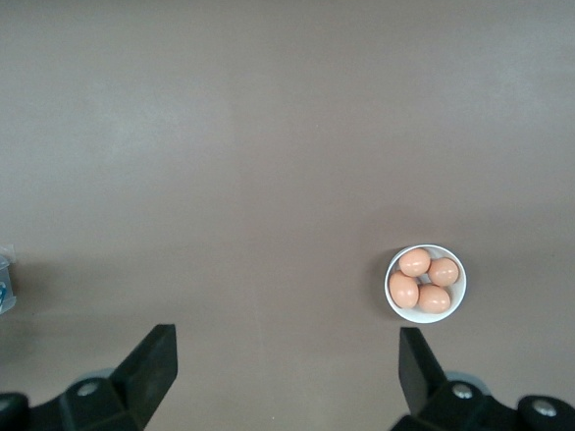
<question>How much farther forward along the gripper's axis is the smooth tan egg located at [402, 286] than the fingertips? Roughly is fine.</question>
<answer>Around 38 centimeters</answer>
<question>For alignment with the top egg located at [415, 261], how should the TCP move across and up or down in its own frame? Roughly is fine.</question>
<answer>Right 16 centimeters, down 8 centimeters</answer>
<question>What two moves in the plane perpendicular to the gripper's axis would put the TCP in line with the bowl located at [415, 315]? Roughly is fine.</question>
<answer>Right 16 centimeters, down 16 centimeters</answer>
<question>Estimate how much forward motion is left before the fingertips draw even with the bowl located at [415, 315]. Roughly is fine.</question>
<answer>Around 38 centimeters</answer>
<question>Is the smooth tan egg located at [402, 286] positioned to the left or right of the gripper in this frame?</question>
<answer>Right</answer>
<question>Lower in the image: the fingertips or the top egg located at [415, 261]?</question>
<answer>The fingertips</answer>
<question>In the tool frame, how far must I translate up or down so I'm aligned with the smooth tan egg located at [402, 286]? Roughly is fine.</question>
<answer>Down 11 centimeters</answer>
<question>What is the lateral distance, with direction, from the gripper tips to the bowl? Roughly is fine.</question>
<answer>Right 16 centimeters</answer>
